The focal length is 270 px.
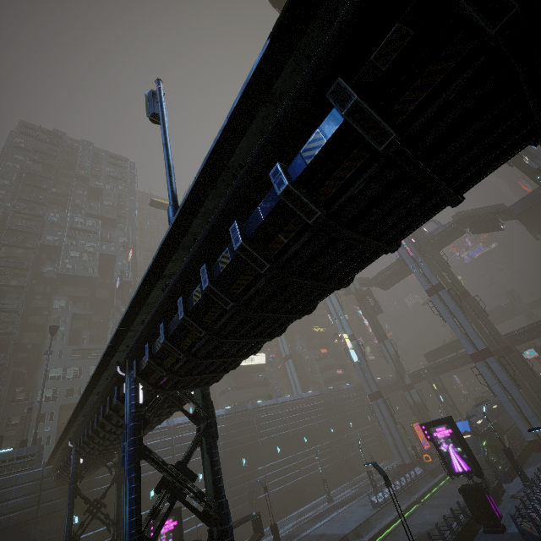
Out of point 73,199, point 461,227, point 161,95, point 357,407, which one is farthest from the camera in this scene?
point 73,199

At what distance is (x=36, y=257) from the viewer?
4778 centimetres

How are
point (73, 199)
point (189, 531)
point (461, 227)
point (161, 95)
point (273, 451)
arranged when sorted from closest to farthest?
point (161, 95)
point (189, 531)
point (273, 451)
point (461, 227)
point (73, 199)

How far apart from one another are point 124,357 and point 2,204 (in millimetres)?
60693

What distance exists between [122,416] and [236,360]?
6.31m

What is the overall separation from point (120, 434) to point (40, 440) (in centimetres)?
3551

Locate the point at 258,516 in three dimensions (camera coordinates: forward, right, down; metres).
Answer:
(21.45, -0.97, 19.54)

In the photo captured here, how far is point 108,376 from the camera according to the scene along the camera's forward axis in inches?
469

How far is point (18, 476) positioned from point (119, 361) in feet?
83.7

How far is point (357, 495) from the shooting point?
3356cm

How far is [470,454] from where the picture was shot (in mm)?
17375

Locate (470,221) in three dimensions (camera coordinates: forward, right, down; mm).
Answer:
(44875, 33165, -8063)

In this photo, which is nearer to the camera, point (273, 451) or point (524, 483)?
point (524, 483)

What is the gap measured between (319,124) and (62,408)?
5330 cm

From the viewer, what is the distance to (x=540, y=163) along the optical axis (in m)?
29.6

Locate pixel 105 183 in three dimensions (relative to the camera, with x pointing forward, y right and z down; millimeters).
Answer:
(67062, -40971, -21481)

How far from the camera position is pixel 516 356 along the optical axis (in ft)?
120

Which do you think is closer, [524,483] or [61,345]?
[524,483]

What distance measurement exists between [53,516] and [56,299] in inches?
1325

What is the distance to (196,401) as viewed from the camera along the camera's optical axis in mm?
10875

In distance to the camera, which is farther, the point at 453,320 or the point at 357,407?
the point at 357,407

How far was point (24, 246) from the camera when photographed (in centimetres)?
4656

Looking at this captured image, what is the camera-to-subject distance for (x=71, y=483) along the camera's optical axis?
646 inches
